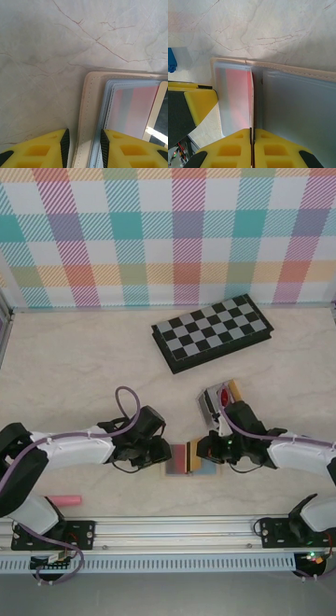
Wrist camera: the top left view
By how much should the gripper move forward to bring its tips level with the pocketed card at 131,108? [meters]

0.017 m more.

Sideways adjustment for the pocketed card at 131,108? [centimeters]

3.5 cm to the right.

